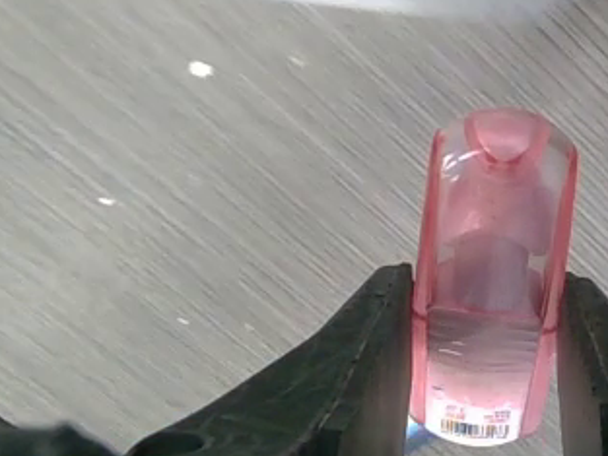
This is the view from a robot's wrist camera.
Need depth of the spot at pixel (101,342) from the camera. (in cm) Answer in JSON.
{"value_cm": 32.5}

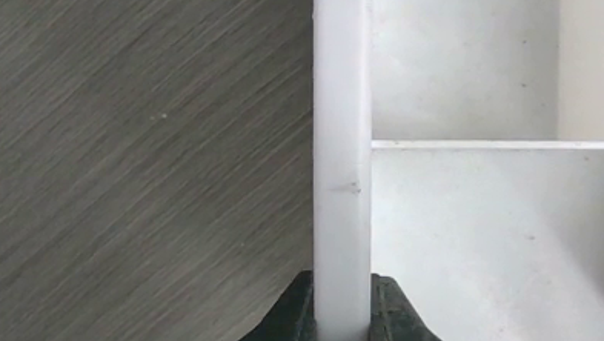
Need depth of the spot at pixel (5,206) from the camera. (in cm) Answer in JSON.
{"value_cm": 38.2}

